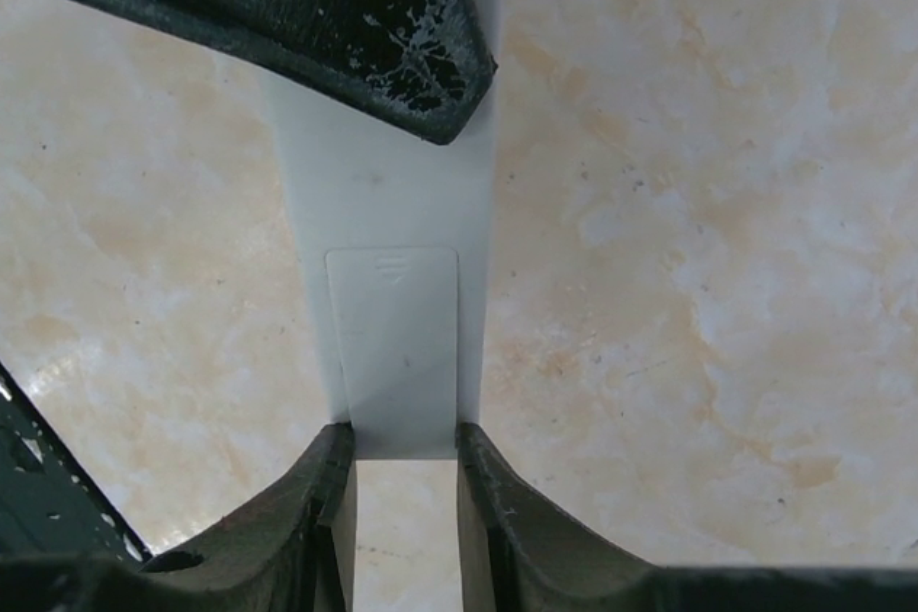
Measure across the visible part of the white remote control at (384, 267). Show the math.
Physical size ≈ 3.4 cm
Opposite edges: (300, 264), (487, 271)
Size in the image = √((487 - 300)² + (271 - 264)²) = 187 px
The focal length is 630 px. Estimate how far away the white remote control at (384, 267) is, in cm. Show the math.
Depth = focal length × physical size / size in the image = 630 × 3.4 / 187 = 11.5 cm
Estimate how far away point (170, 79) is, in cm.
22.7
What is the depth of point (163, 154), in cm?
23.6
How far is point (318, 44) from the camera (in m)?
0.076
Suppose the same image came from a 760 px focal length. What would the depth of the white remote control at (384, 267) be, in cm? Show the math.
Depth = focal length × physical size / size in the image = 760 × 3.4 / 187 = 13.8 cm
